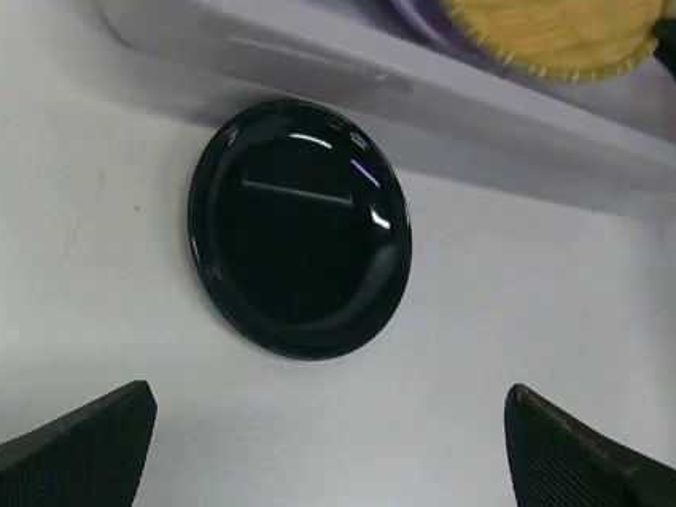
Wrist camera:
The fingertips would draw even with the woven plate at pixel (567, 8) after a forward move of 32 centimeters.
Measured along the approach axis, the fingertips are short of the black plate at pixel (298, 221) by 19 centimeters.
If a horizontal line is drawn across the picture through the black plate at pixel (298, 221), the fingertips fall below it.
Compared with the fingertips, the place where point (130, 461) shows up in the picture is lower.
